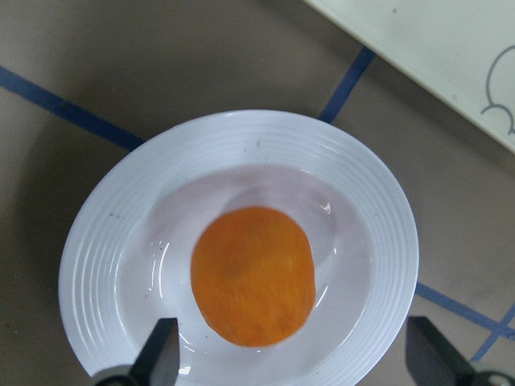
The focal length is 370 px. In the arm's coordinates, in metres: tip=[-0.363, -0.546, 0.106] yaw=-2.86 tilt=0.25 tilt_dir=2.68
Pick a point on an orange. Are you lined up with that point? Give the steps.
Orange: pixel (253, 269)
Going straight down, the gripper lands at: (257, 256)
Error right in the image: about -0.003 m
Error up in the image: about -0.007 m
Image right, in the arm's axes = (cos(yaw), sin(yaw)) = (cos(-2.86), sin(-2.86)) = (-0.961, -0.278)
Image up, in the arm's axes = (-sin(yaw), cos(yaw)) = (0.278, -0.961)
Move = error right * image right + error up * image up = -0.003 * (-0.961, -0.278) + (-0.007) * (0.278, -0.961) = (0.001, 0.008) m
Goal = tip + move = (-0.363, -0.546) + (0.001, 0.008) = (-0.362, -0.538) m
Distance to move = sqrt(0.001^2 + 0.008^2) = 0.008 m
Lined up (within 0.02 m)? 0.008 < 0.02, so yes
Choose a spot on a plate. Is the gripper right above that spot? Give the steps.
Plate: pixel (217, 164)
Going straight down, the gripper lands at: (257, 256)
Error right in the image: about -0.022 m
Error up in the image: about 0.058 m
Image right, in the arm's axes = (cos(yaw), sin(yaw)) = (cos(-2.86), sin(-2.86)) = (-0.961, -0.278)
Image up, in the arm's axes = (-sin(yaw), cos(yaw)) = (0.278, -0.961)
Move = error right * image right + error up * image up = -0.022 * (-0.961, -0.278) + 0.058 * (0.278, -0.961) = (0.037, -0.050) m
Goal = tip + move = (-0.363, -0.546) + (0.037, -0.050) = (-0.326, -0.596) m
Distance to move = sqrt(0.037^2 + (-0.050)^2) = 0.062 m
Lined up (within 0.02 m)? 0.062 >= 0.02, so no
